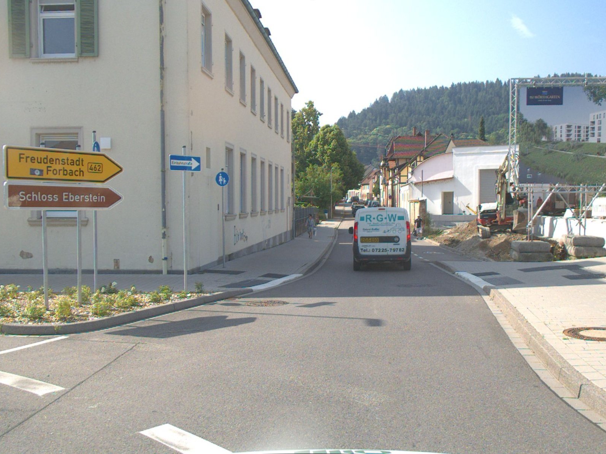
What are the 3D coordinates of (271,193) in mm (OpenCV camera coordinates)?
(-1603, -1599, 30903)

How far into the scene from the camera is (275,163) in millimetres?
32004

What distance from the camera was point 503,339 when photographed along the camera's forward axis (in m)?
7.51

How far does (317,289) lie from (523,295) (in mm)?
4426

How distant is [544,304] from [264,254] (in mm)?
15842

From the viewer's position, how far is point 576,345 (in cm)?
655

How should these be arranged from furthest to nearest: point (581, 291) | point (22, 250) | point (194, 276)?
1. point (22, 250)
2. point (194, 276)
3. point (581, 291)

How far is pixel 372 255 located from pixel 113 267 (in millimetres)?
7185

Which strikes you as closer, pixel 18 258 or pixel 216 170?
pixel 18 258

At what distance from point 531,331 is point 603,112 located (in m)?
14.8

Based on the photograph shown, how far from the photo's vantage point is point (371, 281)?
1505 centimetres

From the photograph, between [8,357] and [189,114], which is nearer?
[8,357]

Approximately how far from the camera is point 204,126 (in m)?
17.3

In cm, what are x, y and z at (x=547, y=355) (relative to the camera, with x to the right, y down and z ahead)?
(264, 132, 657)

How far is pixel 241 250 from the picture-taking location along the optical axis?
2251 centimetres

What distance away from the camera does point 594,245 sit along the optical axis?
1928cm

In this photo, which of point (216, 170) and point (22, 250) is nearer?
point (22, 250)

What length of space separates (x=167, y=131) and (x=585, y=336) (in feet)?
38.5

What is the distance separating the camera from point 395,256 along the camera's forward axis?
1761 centimetres

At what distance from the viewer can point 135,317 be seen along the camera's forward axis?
953 cm

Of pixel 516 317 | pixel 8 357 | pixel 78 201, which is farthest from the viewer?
pixel 78 201

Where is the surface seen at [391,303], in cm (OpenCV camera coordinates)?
(155, 127, 1064)

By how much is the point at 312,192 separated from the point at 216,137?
6010 centimetres
